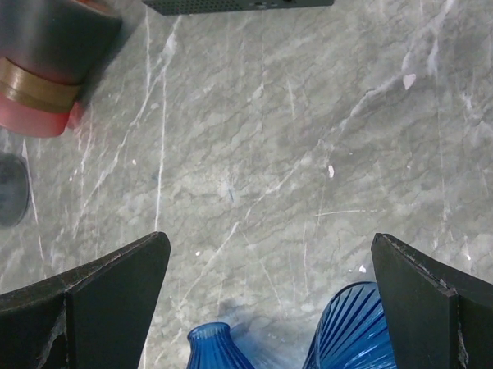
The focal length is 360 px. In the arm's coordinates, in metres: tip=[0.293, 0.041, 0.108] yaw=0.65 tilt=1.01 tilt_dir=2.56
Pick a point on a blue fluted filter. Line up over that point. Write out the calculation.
Blue fluted filter: at (350, 361)
Going straight down, the gripper lands at: (344, 230)
Gap right in the picture ≈ 0.020 m
Gap up in the picture ≈ -0.063 m
Picture right, in the arm's axes = (cos(yaw), sin(yaw)) = (cos(0.65), sin(0.65)) = (0.796, 0.605)
Picture up, in the arm's axes = (-sin(yaw), cos(yaw)) = (-0.605, 0.796)
Move = gap right × picture right + gap up × picture up = 0.020 × (0.796, 0.605) + (-0.063) × (-0.605, 0.796) = (0.054, -0.038) m
New position = tip + move = (0.293, 0.041) + (0.054, -0.038) = (0.347, 0.003) m
Distance to move = √(0.054² + (-0.038)²) = 0.066 m
Lined up before the move (within 0.02 m)? 0.066 ≥ 0.02, so no
